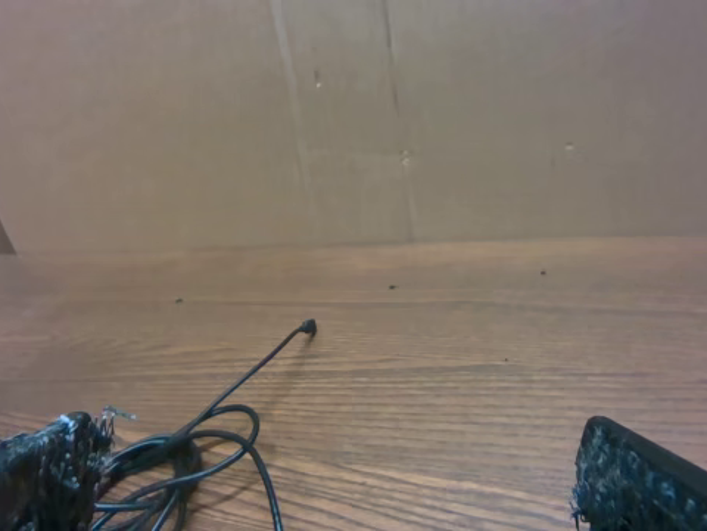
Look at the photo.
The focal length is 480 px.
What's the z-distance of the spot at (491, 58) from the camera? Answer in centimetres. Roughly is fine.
53 cm.
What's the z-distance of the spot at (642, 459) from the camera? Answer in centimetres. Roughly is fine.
8 cm.
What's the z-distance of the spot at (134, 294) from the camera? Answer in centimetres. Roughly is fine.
66 cm.
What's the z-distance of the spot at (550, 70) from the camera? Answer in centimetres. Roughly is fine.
51 cm.
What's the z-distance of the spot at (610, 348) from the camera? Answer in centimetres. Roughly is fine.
39 cm.
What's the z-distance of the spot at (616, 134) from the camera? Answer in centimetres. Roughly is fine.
52 cm.
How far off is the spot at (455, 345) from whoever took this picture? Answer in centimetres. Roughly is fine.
43 cm.
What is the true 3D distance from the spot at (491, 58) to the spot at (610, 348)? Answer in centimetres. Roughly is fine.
33 cm.
